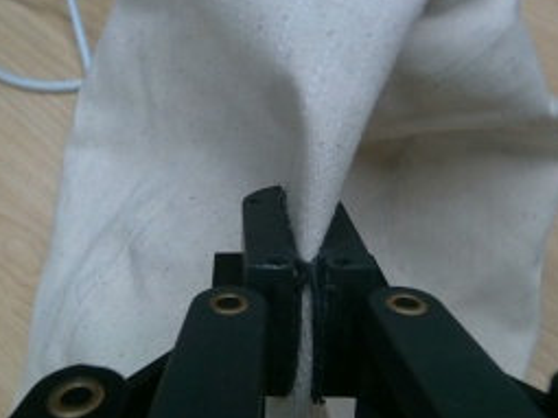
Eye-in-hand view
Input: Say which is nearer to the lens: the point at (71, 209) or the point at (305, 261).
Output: Pretty sure it's the point at (305, 261).
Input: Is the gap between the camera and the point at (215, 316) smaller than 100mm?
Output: Yes.
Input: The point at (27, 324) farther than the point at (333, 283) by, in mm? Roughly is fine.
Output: The gap is 120mm.
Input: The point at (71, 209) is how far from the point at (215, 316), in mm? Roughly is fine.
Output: Looks like 164mm.
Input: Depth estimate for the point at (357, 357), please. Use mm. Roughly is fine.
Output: I'd estimate 80mm.
